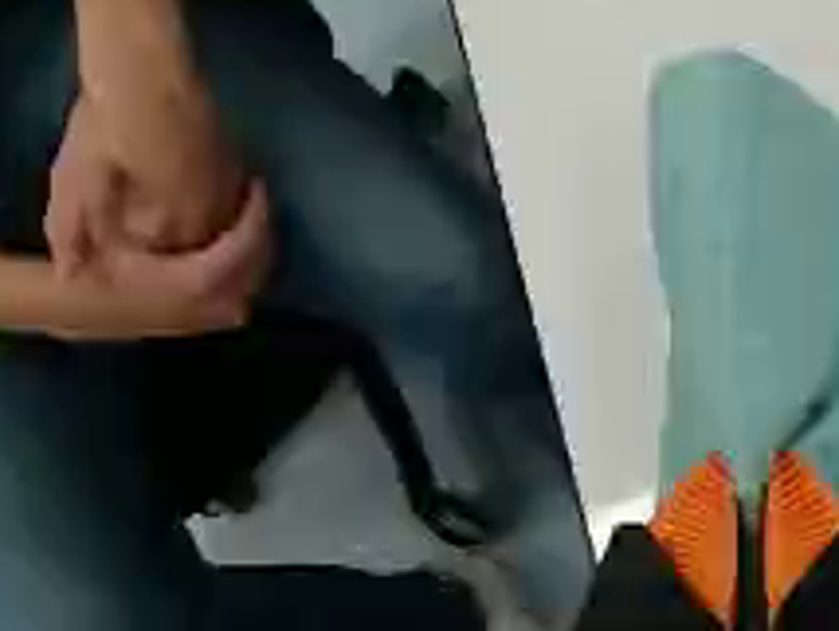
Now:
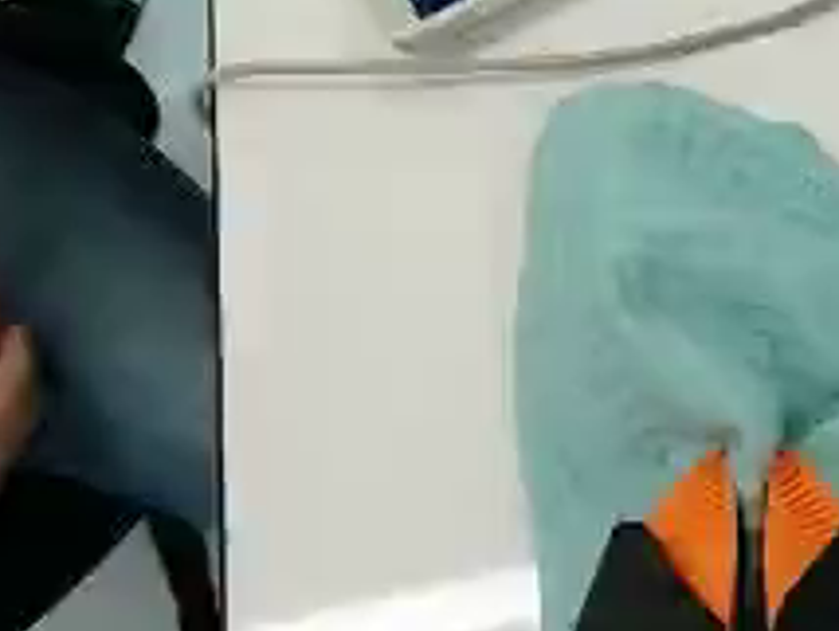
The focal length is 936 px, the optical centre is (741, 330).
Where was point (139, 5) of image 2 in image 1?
out of view
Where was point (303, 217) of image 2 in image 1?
out of view
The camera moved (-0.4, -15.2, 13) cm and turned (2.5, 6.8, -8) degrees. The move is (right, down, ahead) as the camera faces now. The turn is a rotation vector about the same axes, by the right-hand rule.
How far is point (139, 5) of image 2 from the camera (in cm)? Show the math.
Match in image 1: out of view, so can't triangulate
Depth by eye ≈ 138.0 cm
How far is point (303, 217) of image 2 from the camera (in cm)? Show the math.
Match in image 1: out of view, so can't triangulate
Depth by eye ≈ 27.6 cm
